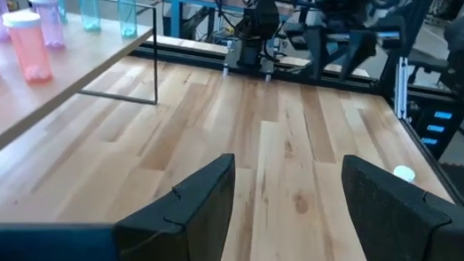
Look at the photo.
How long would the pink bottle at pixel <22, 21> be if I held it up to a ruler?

6.7 cm

